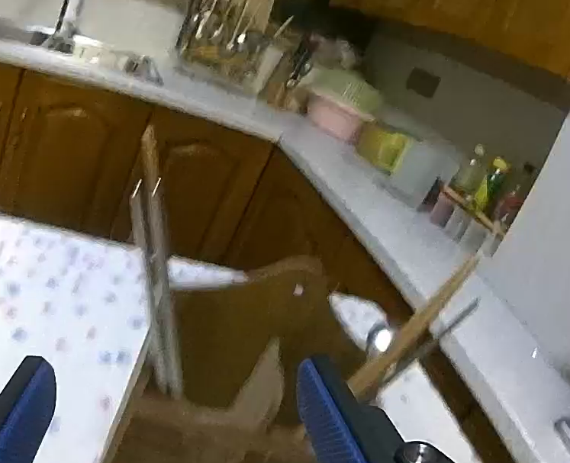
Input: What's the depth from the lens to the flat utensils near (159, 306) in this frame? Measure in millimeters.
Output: About 200 mm
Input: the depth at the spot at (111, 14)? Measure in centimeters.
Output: About 143.9 cm
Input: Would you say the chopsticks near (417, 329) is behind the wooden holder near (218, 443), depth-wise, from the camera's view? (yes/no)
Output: Yes
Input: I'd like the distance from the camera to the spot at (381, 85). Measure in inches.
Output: About 73.3 in
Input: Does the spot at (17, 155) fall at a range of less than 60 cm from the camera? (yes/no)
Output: No
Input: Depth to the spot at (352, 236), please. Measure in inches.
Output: About 36.3 in
